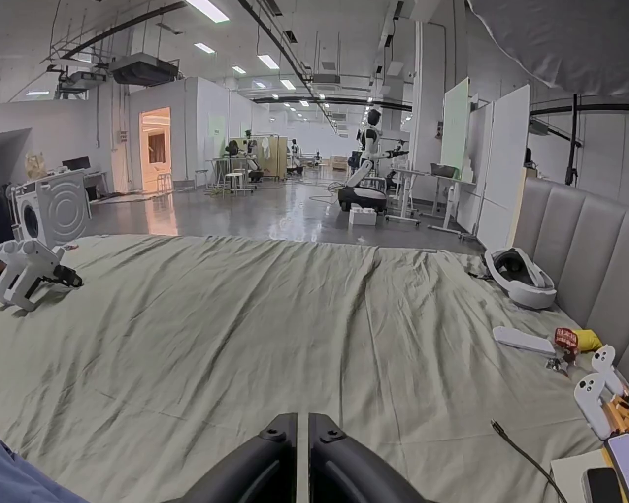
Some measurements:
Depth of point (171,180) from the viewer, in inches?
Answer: 257.9
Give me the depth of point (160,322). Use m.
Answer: 0.473
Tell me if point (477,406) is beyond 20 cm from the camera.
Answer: yes
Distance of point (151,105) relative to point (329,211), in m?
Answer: 5.820
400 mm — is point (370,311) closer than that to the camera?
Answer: no
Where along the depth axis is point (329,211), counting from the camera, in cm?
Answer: 418.0
